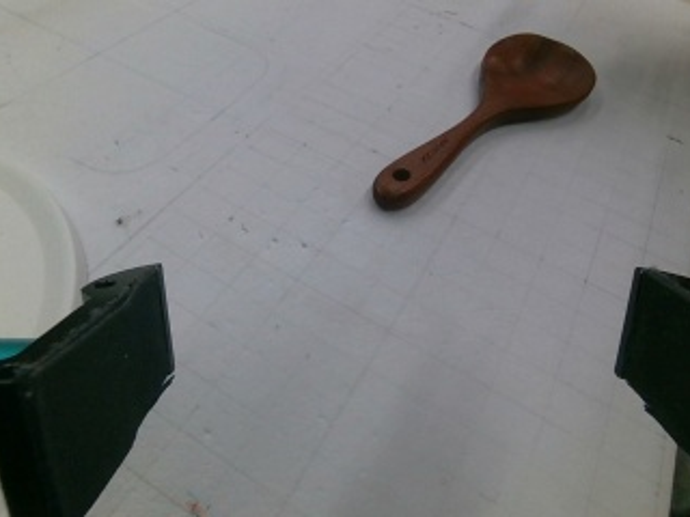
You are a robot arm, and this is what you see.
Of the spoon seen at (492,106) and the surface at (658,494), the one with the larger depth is the spoon seen at (492,106).
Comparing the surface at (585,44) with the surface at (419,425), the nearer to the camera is the surface at (419,425).
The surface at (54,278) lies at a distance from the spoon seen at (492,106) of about 25 centimetres.
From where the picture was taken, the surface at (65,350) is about 6 centimetres away.
